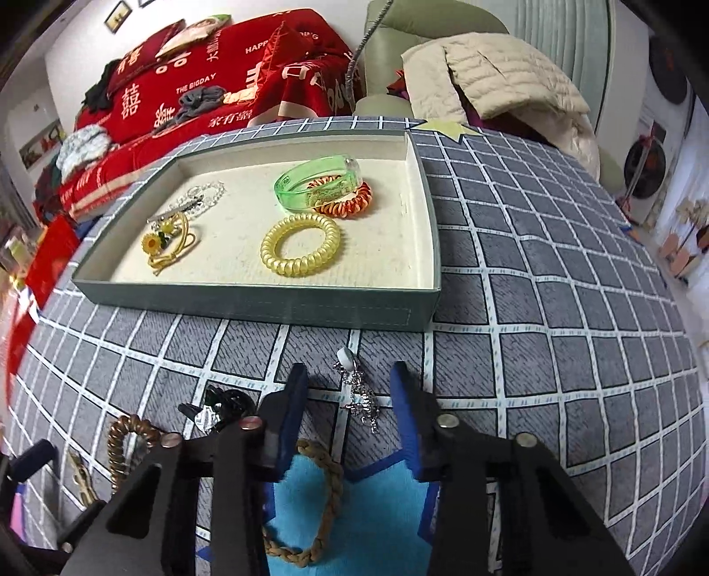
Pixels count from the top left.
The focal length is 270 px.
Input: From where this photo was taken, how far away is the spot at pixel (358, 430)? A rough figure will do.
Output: 11 cm.
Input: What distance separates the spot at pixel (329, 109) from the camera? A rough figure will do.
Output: 73 cm.
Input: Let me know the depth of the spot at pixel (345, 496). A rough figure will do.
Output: 10 cm.
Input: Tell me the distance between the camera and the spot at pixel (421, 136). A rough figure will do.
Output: 31 cm.
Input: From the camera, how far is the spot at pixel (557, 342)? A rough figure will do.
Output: 13 cm.
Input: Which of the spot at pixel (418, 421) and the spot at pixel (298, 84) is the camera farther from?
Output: The spot at pixel (298, 84).
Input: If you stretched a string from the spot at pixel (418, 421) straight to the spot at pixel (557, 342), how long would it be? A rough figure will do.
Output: 12 cm.
